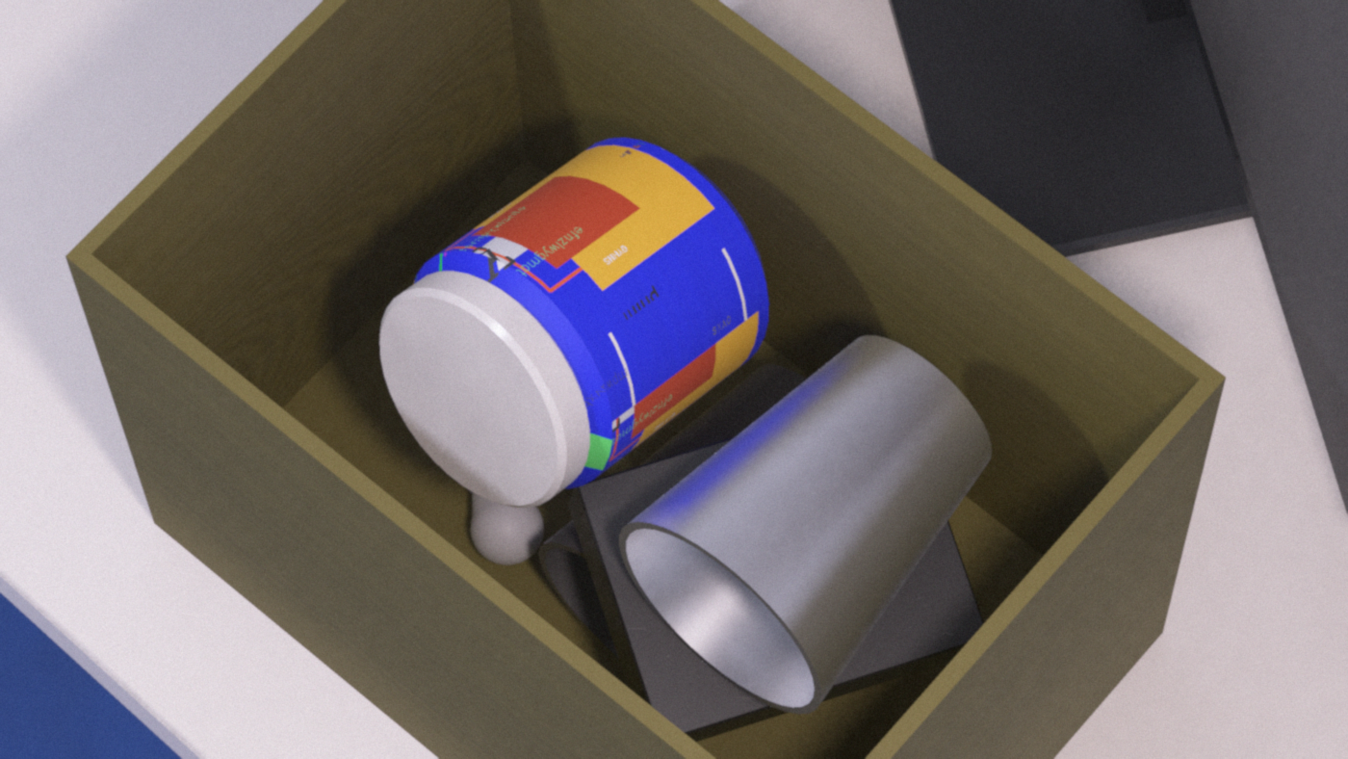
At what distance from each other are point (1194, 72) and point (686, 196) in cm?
28.3

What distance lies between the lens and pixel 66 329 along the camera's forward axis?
157.4cm

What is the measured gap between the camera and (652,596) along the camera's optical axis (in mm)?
1386

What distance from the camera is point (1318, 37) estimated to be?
1312 mm

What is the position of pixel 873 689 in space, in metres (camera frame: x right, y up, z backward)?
(0.070, -0.108, -1.509)

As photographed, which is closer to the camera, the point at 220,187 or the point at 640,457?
the point at 220,187

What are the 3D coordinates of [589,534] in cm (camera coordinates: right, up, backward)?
(-2.7, -5.0, -140.5)

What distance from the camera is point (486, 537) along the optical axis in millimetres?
1511

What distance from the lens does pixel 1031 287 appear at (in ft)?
4.449

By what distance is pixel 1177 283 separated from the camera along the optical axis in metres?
1.574

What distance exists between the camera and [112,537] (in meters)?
1.540

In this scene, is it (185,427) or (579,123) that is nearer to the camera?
(185,427)

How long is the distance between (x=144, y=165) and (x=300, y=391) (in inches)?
4.41

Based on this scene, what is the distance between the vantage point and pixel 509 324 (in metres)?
1.351

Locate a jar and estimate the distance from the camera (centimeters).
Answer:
[575, 323], 135.6 centimeters

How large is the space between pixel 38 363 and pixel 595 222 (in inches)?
11.13

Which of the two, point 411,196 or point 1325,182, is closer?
point 1325,182

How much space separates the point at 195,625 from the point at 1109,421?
34.5cm
